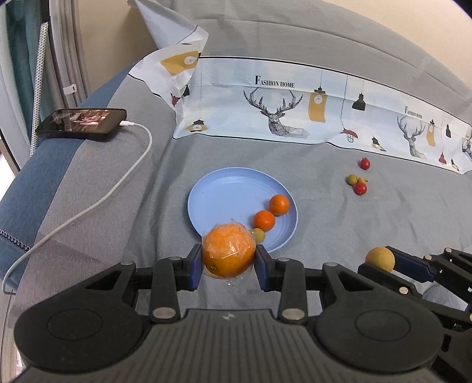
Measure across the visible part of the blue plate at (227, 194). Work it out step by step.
Actual size ≈ 20.0 cm
Opposite edges: (189, 193), (297, 219)
Size in the image = √((297 − 189)² + (219 − 193)²) = 111 px
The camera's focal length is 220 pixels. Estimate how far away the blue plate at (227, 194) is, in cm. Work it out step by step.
Depth = focal length × actual size / size in the image = 220 × 20.0 / 111 = 39.6 cm
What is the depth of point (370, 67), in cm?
53.9
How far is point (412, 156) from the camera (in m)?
0.627
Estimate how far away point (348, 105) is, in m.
0.634
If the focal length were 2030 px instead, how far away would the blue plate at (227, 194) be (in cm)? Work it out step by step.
Depth = focal length × actual size / size in the image = 2030 × 20.0 / 111 = 365.8 cm
